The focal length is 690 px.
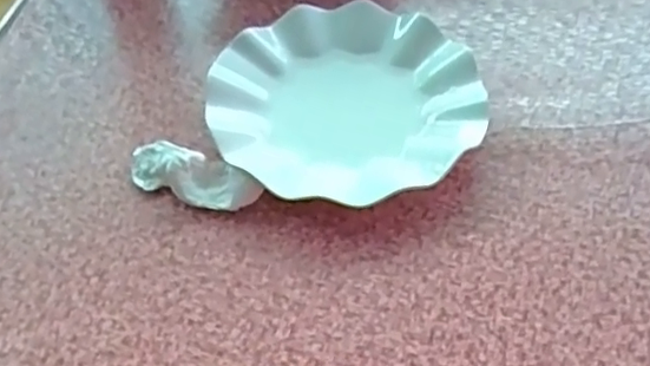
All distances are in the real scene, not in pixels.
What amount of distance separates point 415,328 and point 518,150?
0.149 metres

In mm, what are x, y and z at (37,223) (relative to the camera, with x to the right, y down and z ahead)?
(-180, 25, 436)

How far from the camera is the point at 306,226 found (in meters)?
0.428

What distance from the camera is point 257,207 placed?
0.437 meters

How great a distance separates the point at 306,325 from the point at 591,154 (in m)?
0.222

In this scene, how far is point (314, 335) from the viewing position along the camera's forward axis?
15.05 inches

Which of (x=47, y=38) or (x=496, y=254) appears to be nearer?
(x=496, y=254)

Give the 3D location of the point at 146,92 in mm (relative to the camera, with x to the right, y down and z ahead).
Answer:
(-130, -66, 505)

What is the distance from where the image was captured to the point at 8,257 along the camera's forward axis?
0.422 metres

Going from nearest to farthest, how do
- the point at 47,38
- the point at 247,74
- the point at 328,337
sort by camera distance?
1. the point at 328,337
2. the point at 247,74
3. the point at 47,38

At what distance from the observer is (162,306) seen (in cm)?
39.8

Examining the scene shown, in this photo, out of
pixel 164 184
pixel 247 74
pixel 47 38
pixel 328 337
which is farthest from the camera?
pixel 47 38

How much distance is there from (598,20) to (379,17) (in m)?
0.176

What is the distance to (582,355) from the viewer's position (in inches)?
14.53

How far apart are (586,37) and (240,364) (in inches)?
14.07

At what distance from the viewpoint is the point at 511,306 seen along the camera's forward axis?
0.389m

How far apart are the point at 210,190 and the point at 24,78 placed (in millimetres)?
190

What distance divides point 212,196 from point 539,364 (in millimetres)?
215

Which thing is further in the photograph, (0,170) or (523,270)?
(0,170)

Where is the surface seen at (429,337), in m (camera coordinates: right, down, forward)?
(0.058, 0.085, 0.379)

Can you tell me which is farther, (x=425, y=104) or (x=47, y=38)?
(x=47, y=38)

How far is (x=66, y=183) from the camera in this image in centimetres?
45.5

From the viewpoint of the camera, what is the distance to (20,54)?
0.531 metres
